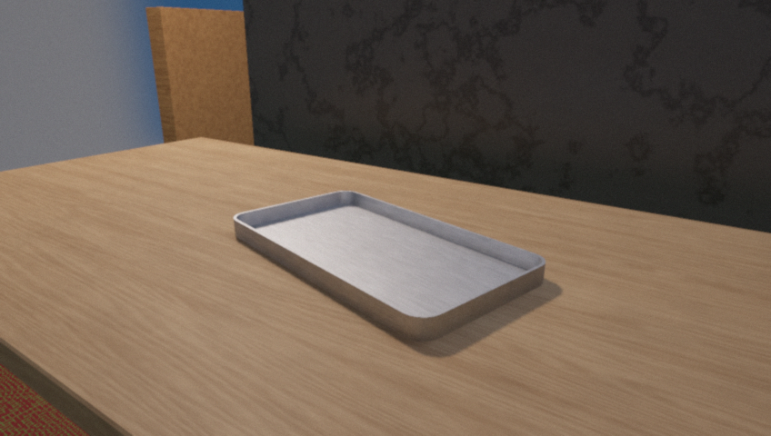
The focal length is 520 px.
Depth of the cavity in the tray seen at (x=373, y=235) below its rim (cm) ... 1.9
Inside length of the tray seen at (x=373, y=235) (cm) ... 32.9
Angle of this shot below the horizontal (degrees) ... 19
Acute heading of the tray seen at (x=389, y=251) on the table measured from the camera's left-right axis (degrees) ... 49
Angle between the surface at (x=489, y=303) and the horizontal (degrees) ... 90
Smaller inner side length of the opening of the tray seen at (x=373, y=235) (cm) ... 17.8
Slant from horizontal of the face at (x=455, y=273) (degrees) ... 0
